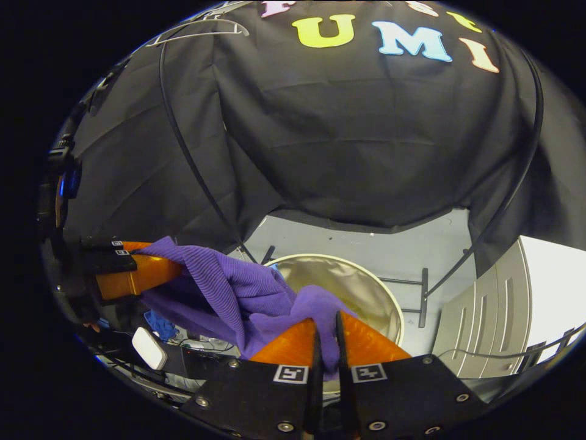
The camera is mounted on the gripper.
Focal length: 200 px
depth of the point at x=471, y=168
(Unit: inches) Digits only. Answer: 24.7
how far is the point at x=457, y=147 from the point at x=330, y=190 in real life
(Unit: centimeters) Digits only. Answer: 69.8
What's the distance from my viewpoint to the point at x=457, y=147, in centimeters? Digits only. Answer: 59.3
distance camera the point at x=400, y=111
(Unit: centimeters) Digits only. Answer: 60.4
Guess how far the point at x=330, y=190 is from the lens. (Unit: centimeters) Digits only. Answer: 98.8
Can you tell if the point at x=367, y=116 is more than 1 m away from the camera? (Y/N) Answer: N
